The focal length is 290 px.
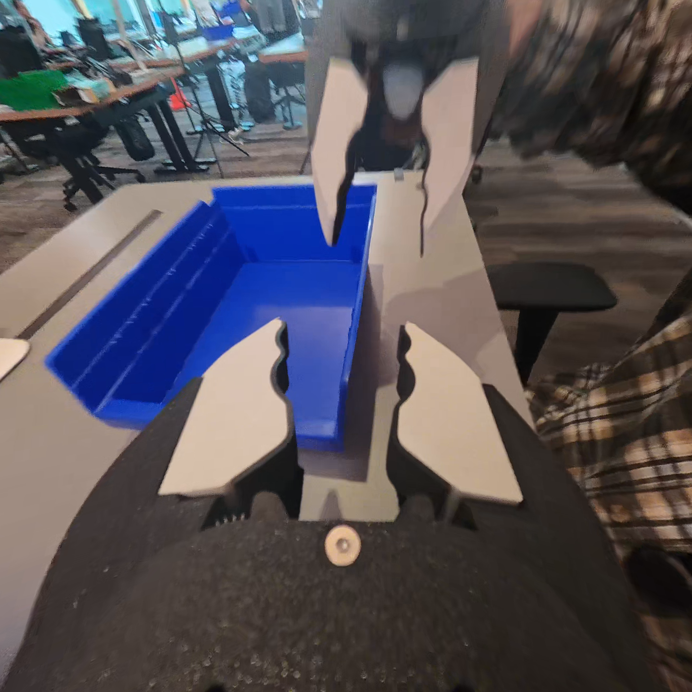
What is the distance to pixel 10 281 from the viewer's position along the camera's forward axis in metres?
0.461

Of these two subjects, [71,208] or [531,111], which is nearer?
[531,111]

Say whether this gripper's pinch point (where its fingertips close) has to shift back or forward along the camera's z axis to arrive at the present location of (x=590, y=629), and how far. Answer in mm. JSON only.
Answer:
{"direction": "back", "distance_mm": 99}

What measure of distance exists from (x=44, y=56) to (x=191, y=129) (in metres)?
1.826

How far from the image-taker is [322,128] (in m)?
0.169

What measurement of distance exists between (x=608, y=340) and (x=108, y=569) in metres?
1.605

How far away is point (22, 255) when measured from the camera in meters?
2.050

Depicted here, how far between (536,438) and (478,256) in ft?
1.264

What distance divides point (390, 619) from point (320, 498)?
0.662 ft

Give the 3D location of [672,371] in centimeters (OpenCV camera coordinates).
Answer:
(26.6, 2.0, 23.6)

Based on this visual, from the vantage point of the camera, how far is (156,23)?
11.360 ft

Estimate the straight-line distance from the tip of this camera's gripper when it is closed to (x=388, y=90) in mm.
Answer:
154

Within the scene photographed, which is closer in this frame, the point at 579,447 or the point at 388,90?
the point at 388,90

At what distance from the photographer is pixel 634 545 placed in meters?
0.204

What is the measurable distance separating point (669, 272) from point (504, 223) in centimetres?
81.4

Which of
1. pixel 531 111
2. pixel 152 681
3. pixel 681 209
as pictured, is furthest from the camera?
pixel 681 209

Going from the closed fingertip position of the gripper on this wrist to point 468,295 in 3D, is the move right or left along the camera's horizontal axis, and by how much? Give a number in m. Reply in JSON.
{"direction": "right", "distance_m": 0.150}

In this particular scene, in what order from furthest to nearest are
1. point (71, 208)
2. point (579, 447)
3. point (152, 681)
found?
point (71, 208) → point (579, 447) → point (152, 681)

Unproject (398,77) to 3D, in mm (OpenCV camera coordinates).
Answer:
(31, -157, 170)

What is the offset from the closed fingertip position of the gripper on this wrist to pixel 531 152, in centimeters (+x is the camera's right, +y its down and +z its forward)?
(17.4, -17.1, 12.8)

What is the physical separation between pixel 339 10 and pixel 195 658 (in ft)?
0.794

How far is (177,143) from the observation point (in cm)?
276.0

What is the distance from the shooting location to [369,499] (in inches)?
8.74

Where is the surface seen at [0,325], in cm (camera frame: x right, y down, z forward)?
(-46.7, -2.8, 39.2)

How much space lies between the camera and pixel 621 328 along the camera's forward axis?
48.37 inches

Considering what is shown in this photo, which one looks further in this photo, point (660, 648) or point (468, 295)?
point (468, 295)

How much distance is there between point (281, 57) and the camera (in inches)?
51.17
